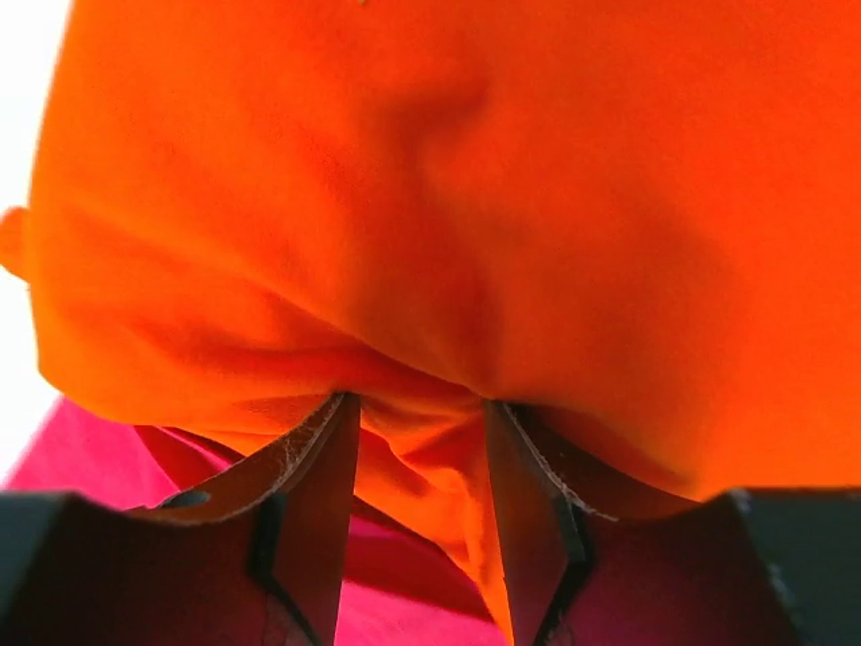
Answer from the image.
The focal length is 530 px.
With respect to the fingers, the orange t-shirt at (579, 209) is located on the right.
The estimated depth of the orange t-shirt from the camera is 11 centimetres.
